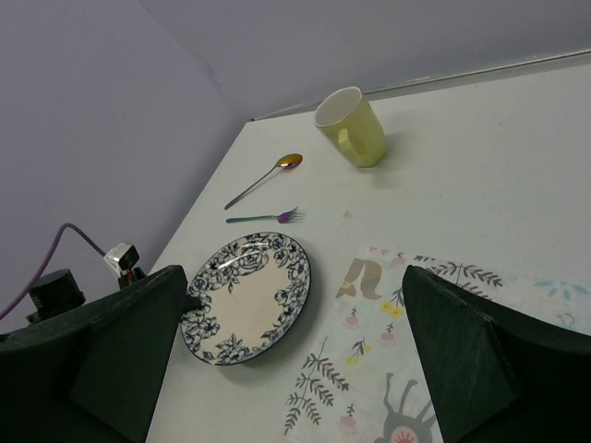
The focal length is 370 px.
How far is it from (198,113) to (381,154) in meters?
0.551

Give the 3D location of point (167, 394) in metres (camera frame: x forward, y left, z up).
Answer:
(0.570, 0.197, -0.276)

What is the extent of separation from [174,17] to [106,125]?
0.947 ft

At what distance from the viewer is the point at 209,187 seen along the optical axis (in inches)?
35.65

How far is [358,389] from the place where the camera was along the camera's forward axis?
15.44 inches

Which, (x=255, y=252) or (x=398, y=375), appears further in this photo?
(x=255, y=252)

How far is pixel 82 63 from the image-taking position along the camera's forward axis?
749 millimetres

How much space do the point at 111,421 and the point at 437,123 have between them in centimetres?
57.6

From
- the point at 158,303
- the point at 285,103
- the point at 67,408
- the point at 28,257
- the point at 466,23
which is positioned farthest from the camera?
the point at 285,103

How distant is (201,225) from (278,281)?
0.344 metres

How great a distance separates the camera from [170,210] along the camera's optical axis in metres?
0.905

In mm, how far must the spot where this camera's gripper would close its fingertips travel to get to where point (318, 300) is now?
362

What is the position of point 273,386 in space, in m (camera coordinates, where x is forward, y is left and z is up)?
(0.461, 0.024, -0.212)

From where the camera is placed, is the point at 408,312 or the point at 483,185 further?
the point at 483,185

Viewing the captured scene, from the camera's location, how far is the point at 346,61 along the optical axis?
2.312ft

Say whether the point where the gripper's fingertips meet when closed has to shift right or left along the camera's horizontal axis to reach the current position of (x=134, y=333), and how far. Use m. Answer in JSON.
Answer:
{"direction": "left", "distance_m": 0.045}

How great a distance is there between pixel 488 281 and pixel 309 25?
0.543 metres

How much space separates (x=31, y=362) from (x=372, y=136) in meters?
0.531

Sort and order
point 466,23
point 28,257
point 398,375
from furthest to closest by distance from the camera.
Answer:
point 28,257, point 466,23, point 398,375

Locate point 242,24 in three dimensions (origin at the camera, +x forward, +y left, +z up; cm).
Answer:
(74.2, 10.3, 40.2)

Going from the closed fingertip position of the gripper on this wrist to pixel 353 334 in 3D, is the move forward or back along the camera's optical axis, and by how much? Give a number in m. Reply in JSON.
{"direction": "forward", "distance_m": 0.285}

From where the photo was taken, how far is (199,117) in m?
0.936

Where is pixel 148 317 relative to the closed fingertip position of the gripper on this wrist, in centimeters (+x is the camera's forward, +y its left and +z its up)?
(-3.7, 4.5, -1.0)

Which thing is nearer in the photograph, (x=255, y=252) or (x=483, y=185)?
(x=483, y=185)

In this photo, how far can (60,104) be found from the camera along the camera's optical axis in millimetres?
730

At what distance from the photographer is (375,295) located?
448 millimetres

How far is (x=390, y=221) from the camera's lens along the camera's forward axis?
503 millimetres
